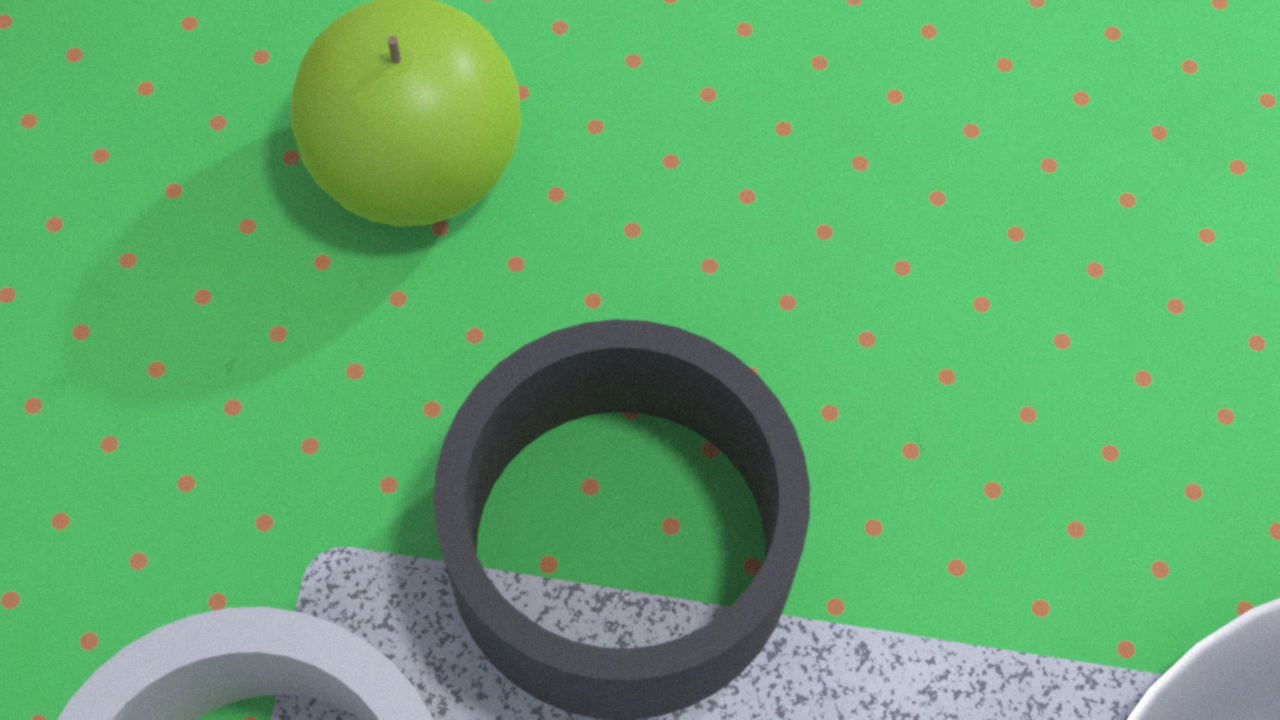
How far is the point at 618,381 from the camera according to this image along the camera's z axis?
1.752 feet

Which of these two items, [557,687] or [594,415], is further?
[594,415]

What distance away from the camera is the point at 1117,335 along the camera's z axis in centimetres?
56.6

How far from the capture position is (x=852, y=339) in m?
0.565

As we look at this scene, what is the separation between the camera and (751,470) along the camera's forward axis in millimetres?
536

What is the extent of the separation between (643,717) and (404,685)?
7.3 centimetres

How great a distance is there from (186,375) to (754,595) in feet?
0.569

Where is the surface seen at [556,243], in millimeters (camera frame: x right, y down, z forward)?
(-23, -32, 574)

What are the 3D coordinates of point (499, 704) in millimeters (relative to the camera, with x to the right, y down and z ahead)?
(-36, 88, 527)

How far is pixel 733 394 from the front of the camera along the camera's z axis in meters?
0.509

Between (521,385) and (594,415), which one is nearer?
(521,385)

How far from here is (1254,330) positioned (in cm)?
56.8

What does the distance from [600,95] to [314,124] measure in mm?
93

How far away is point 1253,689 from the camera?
517 millimetres

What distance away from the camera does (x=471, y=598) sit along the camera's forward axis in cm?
48.8

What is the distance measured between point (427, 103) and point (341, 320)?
0.235ft

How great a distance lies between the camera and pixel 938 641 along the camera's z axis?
53.5 cm

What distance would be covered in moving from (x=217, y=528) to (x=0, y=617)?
5.9cm

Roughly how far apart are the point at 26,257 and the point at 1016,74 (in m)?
0.285

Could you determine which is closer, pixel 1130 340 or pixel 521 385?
pixel 521 385

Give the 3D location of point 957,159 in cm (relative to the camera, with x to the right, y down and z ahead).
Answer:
(9.0, -5.7, 58.5)
